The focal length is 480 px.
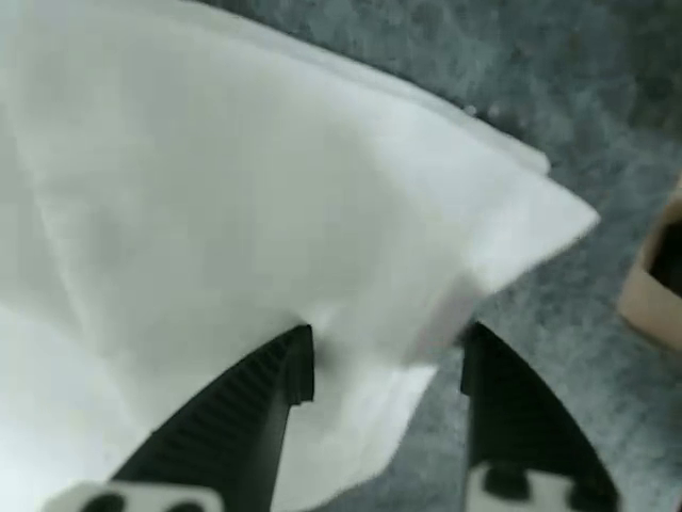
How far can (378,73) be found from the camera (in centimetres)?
9.4

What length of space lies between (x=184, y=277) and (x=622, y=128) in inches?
4.76

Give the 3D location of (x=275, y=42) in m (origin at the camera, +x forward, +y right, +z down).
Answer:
(0.090, -0.012, -0.040)

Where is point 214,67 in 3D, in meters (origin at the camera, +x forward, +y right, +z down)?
(0.120, -0.031, -0.047)

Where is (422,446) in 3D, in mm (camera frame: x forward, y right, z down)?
(147, 25, 58)

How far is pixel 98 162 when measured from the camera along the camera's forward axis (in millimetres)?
129

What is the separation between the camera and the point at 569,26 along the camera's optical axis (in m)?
0.090

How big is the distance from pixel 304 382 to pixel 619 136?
0.348 feet

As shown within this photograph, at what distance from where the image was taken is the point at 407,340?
13.4 cm

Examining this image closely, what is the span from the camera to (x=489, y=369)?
0.125 meters

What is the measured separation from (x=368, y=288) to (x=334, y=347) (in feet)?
0.068

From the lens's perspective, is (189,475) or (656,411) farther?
(656,411)

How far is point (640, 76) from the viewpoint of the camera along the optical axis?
0.096 m

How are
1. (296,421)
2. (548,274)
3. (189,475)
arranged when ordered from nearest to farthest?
(189,475) < (548,274) < (296,421)

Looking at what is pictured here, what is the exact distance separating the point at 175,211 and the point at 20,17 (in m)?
0.056

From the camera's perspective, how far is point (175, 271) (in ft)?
0.479

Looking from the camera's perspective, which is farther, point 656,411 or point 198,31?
point 656,411

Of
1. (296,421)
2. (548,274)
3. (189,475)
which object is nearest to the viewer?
(189,475)

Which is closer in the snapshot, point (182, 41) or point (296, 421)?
point (182, 41)

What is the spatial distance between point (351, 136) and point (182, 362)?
3.58 inches

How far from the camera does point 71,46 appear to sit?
10.9cm

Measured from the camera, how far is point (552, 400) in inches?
4.42

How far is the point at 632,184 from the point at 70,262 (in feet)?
0.452
